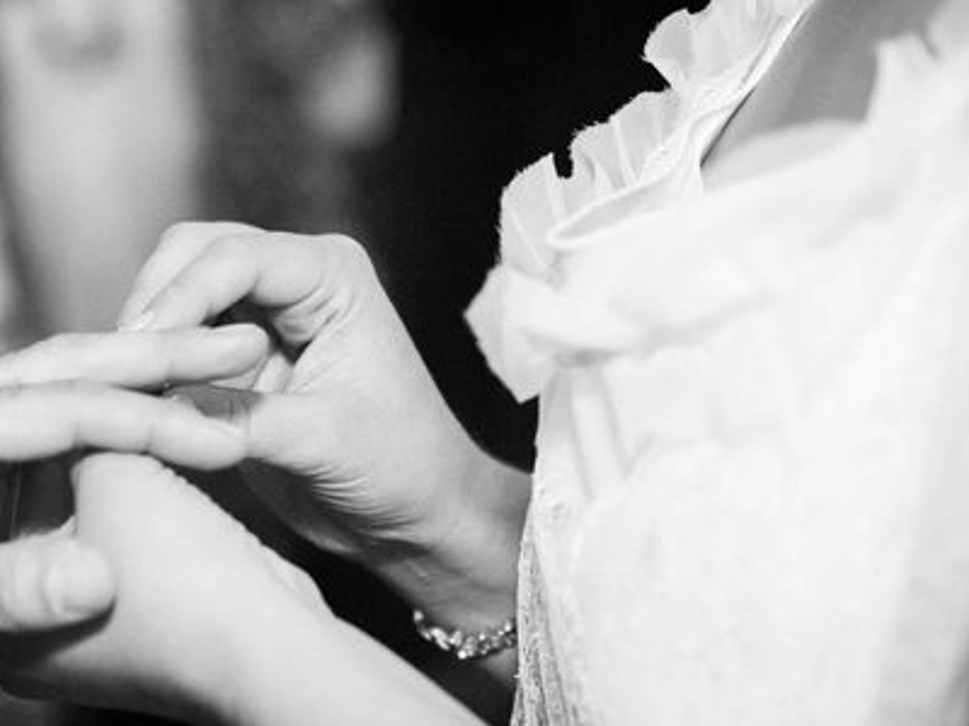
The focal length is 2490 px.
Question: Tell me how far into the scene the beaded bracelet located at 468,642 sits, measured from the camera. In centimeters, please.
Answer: 81.1 cm

